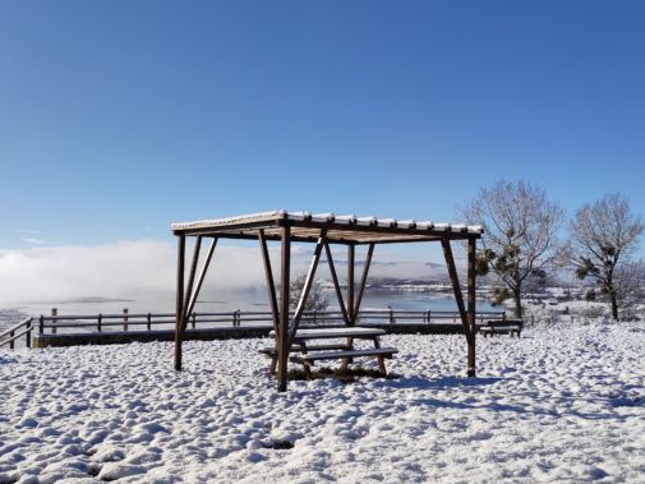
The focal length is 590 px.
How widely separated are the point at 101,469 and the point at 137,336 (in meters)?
13.6

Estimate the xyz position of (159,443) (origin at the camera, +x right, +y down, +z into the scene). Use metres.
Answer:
(-1.57, 1.95, 5.56)

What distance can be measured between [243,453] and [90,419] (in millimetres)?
2301

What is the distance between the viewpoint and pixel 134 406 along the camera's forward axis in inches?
285

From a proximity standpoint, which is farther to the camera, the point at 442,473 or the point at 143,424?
the point at 143,424

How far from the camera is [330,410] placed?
277 inches

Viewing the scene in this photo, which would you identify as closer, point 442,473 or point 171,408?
point 442,473

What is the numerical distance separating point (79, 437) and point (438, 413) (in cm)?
403

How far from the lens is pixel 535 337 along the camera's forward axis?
66.7ft

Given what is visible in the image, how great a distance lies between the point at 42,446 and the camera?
5.44m

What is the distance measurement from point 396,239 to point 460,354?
416 cm

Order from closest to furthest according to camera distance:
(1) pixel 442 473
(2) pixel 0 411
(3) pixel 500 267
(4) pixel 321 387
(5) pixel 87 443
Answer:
(1) pixel 442 473, (5) pixel 87 443, (2) pixel 0 411, (4) pixel 321 387, (3) pixel 500 267

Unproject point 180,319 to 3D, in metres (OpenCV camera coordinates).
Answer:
(-2.67, 1.48, 11.01)

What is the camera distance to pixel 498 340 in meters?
19.3

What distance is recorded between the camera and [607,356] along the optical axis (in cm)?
1317

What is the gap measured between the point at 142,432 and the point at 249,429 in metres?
1.09

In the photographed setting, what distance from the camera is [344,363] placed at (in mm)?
9719

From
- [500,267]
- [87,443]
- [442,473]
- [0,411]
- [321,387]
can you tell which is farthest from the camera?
[500,267]

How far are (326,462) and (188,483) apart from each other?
3.88 ft

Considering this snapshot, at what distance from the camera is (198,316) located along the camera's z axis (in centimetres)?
2012

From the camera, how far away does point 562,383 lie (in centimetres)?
928

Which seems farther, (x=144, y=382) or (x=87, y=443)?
(x=144, y=382)

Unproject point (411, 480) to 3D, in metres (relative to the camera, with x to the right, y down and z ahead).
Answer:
(0.69, 1.86, 4.47)
